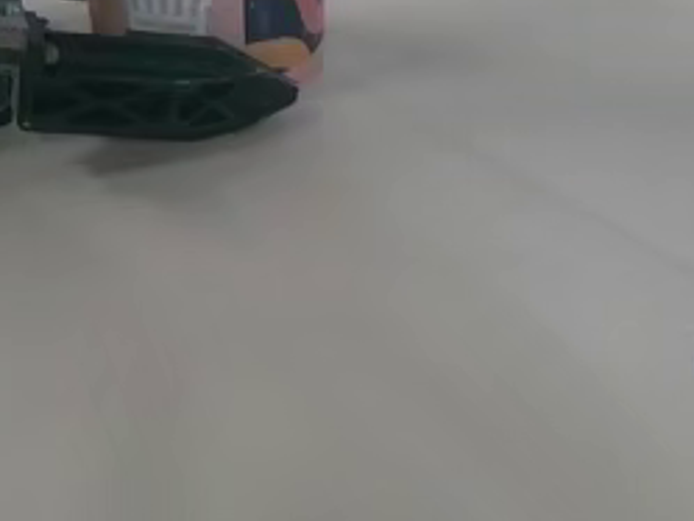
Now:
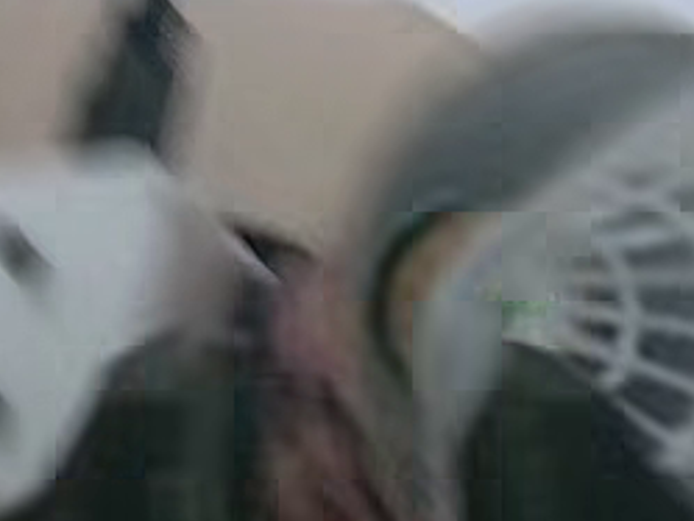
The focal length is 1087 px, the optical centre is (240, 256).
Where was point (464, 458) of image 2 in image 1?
on the gripper
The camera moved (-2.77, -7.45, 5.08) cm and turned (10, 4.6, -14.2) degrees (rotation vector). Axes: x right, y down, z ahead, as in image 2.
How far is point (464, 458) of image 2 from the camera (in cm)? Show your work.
Match in image 1: it moves with the camera, so can't triangulate
Depth: about 8.4 cm
